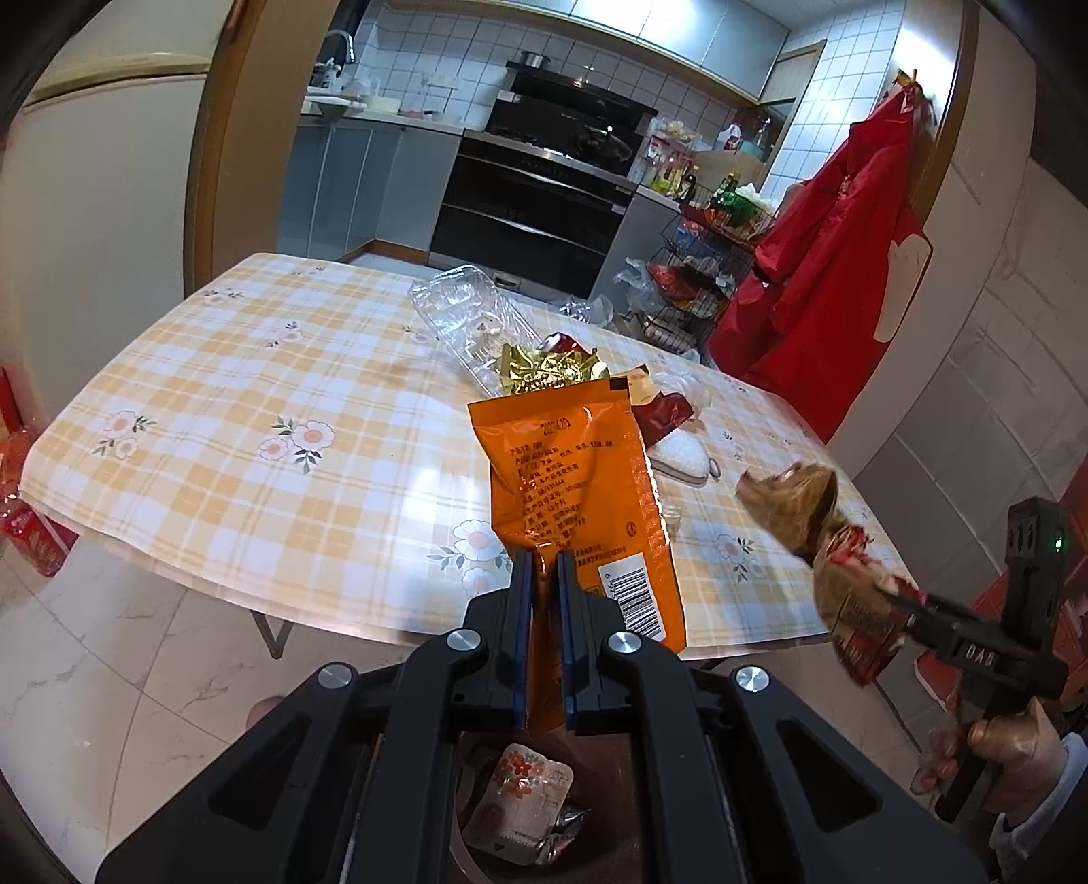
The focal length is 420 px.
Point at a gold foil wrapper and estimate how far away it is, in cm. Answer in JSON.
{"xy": [527, 369], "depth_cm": 40.9}
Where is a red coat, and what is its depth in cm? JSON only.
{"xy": [795, 336], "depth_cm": 76.6}
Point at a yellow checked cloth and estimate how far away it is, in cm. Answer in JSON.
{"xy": [277, 449], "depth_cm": 30.0}
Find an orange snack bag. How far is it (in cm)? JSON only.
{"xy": [572, 480], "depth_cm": 13.6}
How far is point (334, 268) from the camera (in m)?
0.594
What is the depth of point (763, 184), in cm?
138.5
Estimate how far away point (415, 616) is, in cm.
24.9
